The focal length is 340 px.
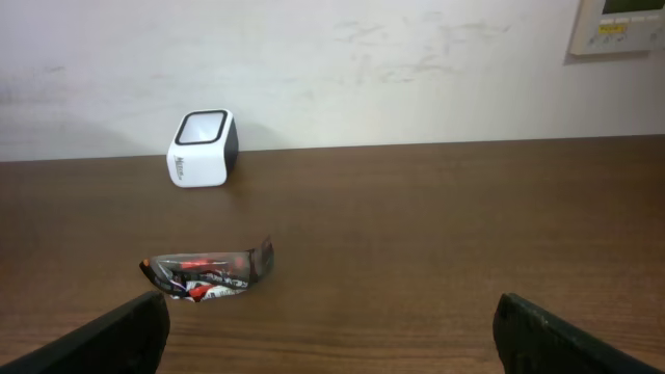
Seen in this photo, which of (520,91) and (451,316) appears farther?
(520,91)

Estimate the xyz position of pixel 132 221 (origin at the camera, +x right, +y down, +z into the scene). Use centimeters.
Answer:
(-27.1, 4.9, 46.1)

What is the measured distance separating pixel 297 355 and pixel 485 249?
22.1 cm

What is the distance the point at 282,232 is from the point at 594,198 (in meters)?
0.40

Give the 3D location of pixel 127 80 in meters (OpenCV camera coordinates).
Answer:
(-0.362, -0.189, 0.599)

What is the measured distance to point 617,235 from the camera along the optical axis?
35.9 cm

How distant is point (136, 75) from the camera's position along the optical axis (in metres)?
0.59

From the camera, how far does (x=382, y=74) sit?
0.56m

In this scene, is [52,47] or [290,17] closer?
[290,17]

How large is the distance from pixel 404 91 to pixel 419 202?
0.22m

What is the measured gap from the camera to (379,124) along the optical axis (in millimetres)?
603

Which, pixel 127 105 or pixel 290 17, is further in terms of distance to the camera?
pixel 127 105

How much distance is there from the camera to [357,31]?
0.53 metres

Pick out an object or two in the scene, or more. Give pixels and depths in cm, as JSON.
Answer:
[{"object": "scanner", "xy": [200, 148], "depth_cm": 50.7}]

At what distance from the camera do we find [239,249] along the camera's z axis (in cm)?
38.8

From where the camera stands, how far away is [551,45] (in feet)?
1.70

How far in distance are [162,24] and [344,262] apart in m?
0.49

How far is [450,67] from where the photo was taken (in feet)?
1.79
